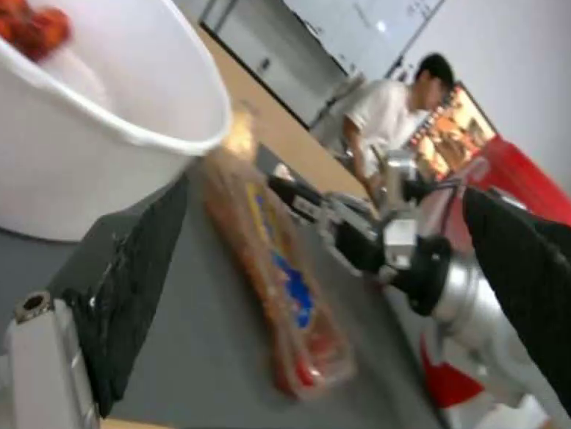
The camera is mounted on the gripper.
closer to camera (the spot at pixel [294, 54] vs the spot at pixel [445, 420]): The spot at pixel [445, 420]
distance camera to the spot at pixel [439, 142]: 1.589 m
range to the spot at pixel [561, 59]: 3.688 m
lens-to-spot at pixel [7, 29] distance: 0.249 m
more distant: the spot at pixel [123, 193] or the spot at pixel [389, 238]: The spot at pixel [389, 238]
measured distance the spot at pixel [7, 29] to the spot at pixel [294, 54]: 3.079 m
